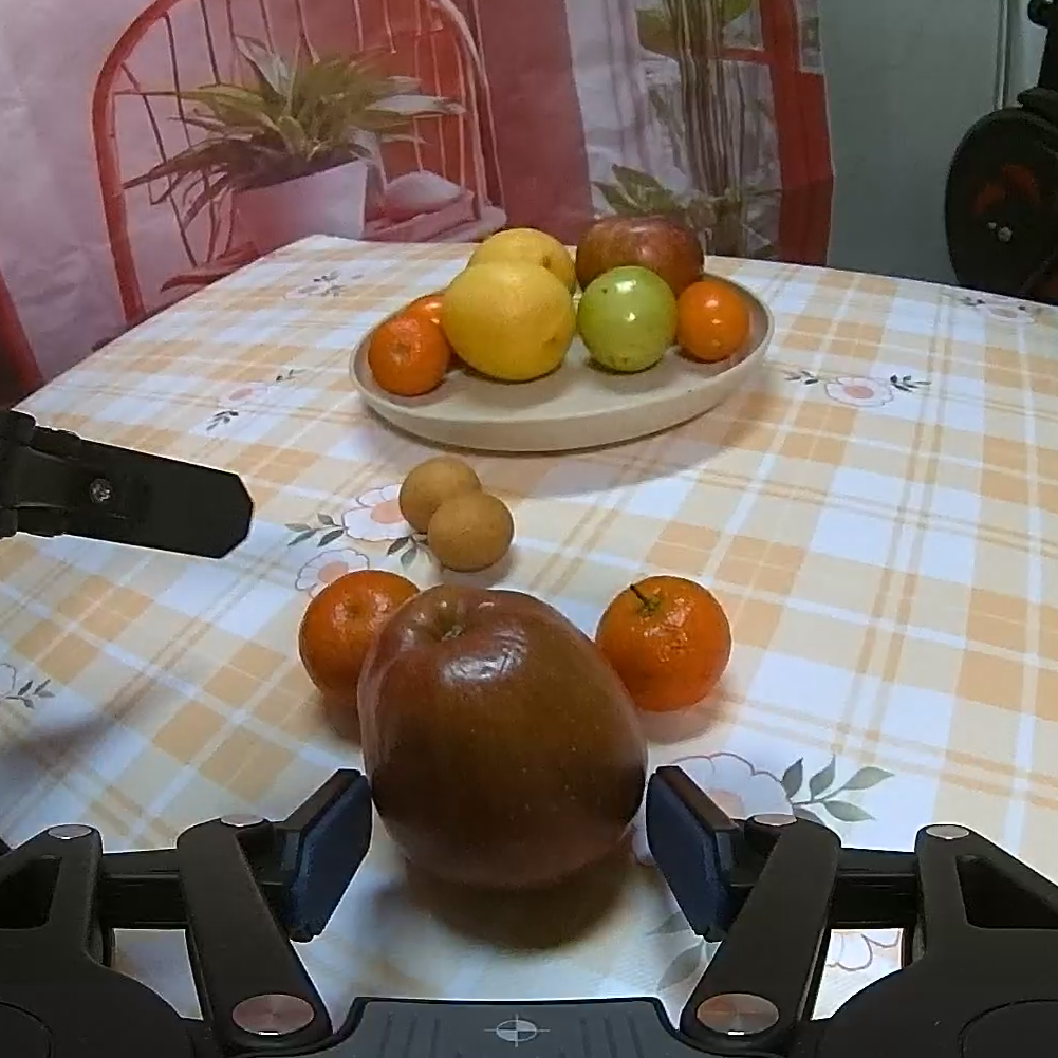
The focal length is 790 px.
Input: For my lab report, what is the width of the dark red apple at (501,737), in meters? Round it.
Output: Approx. 0.05 m
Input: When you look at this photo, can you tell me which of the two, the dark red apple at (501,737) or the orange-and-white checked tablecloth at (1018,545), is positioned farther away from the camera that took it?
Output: The orange-and-white checked tablecloth
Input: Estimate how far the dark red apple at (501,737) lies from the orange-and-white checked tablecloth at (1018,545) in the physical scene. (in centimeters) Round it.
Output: Approx. 21 cm
